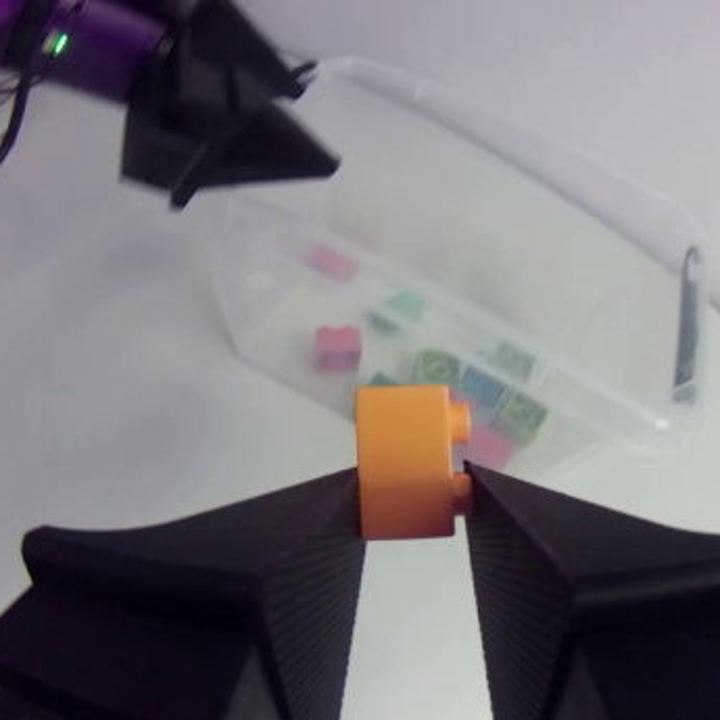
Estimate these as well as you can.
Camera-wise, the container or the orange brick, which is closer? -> the orange brick
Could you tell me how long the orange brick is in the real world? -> 1.2 inches
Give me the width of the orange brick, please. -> 0.7 inches
